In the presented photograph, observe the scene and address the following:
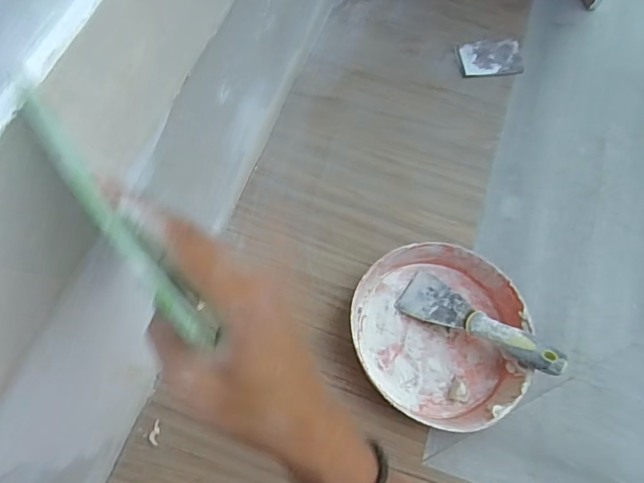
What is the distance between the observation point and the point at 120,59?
0.846 ft

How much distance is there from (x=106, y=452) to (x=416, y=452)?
0.326m

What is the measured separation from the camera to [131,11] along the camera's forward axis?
0.252m

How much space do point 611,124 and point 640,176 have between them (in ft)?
0.292

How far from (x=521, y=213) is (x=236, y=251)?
392 millimetres

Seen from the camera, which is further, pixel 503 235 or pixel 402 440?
pixel 503 235

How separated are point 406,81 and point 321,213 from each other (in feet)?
0.855

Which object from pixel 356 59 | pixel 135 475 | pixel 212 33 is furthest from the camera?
pixel 356 59

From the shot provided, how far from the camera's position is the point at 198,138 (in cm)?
42.0

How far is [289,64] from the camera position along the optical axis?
65.6cm

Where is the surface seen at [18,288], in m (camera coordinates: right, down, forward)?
(-0.155, 0.024, 0.240)

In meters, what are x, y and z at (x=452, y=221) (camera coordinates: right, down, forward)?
(0.176, -0.027, 0.632)

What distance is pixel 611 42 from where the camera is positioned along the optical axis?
0.761 m

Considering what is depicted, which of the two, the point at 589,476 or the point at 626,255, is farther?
the point at 626,255

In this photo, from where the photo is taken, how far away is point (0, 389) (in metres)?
0.253

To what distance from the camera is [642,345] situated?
1.924 ft

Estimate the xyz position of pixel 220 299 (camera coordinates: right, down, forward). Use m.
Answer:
(-0.047, 0.027, 0.214)

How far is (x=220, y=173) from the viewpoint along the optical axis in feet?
1.685

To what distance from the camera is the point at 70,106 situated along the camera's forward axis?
0.229 m

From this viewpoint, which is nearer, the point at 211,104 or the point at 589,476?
the point at 211,104

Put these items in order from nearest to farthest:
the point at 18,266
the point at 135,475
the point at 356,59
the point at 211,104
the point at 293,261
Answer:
1. the point at 18,266
2. the point at 211,104
3. the point at 135,475
4. the point at 293,261
5. the point at 356,59

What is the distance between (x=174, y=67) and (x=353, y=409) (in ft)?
1.294

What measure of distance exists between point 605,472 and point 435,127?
483 millimetres
